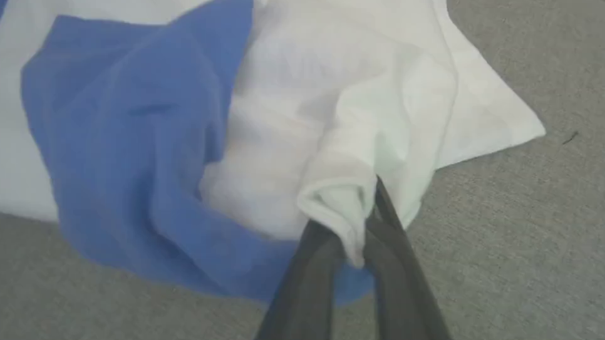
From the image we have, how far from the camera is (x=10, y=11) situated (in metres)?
0.204

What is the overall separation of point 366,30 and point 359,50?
0.015 metres

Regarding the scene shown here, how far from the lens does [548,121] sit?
154 mm

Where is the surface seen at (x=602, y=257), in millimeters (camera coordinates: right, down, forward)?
(145, 43, 132)

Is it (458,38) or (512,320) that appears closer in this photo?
(512,320)

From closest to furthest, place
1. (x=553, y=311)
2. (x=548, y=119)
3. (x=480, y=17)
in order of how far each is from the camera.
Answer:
(x=553, y=311)
(x=548, y=119)
(x=480, y=17)

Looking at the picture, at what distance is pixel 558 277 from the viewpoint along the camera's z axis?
0.132 meters

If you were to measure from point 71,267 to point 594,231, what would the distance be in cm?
25.9

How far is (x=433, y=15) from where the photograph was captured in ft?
0.531

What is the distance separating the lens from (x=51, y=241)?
0.559 ft

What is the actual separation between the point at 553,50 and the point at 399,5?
0.339 feet

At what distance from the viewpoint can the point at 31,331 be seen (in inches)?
6.33

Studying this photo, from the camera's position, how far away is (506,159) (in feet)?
0.494

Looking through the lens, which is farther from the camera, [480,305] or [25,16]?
[25,16]

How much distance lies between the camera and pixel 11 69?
0.191 m

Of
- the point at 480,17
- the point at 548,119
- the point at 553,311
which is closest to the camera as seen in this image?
the point at 553,311

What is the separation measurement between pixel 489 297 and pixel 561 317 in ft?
0.111

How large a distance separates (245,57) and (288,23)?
2.7cm

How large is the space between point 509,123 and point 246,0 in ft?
0.493

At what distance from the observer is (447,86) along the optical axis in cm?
14.3

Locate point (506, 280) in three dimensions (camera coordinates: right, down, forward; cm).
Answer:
(9.5, 5.2, 13.5)

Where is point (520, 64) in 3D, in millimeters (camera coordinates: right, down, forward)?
(131, -63, 167)

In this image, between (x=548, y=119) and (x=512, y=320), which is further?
(x=548, y=119)
